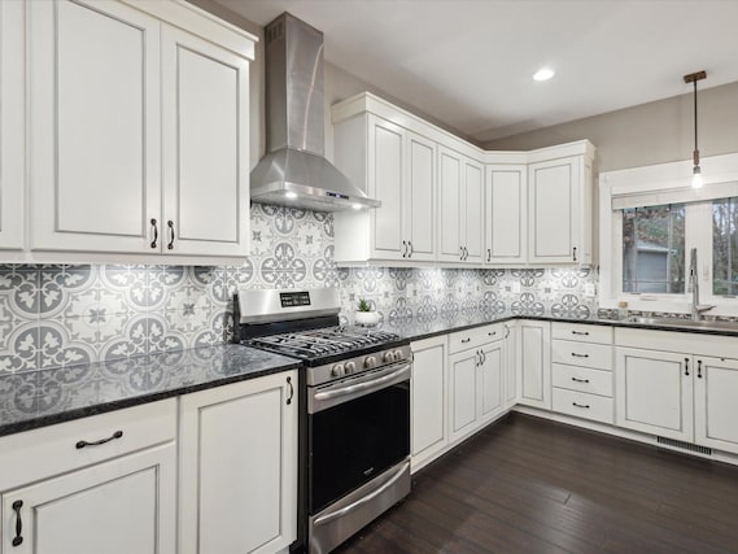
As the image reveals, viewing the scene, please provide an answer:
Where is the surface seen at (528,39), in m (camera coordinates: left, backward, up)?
(-1.01, -2.58, 1.50)

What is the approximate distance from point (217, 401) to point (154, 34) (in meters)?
1.49

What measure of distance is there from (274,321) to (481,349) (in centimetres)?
172

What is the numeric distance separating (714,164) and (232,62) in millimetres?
3664

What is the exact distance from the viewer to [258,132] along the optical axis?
2.36m

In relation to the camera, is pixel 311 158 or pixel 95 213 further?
pixel 311 158

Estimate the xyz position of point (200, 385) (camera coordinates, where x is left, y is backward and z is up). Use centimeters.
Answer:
(62, -145, -40)

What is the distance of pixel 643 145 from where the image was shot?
11.9ft

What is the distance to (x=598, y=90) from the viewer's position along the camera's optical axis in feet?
10.9

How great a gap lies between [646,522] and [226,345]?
7.93 feet

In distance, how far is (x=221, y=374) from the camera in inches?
61.7

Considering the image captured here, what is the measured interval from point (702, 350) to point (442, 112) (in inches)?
109

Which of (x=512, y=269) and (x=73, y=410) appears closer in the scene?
(x=73, y=410)

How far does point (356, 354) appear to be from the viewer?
2.00 meters

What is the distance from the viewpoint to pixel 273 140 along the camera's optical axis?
2371mm

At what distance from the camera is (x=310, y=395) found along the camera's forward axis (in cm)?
179

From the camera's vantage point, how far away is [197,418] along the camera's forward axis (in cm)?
146

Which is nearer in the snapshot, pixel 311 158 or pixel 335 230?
pixel 311 158

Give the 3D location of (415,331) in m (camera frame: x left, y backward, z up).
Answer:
(-0.30, -2.65, -0.36)

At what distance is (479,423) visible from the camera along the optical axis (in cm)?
318

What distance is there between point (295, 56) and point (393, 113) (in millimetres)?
794

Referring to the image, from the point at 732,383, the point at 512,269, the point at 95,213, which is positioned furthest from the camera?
the point at 512,269

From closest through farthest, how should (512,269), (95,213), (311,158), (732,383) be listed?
(95,213) < (311,158) < (732,383) < (512,269)
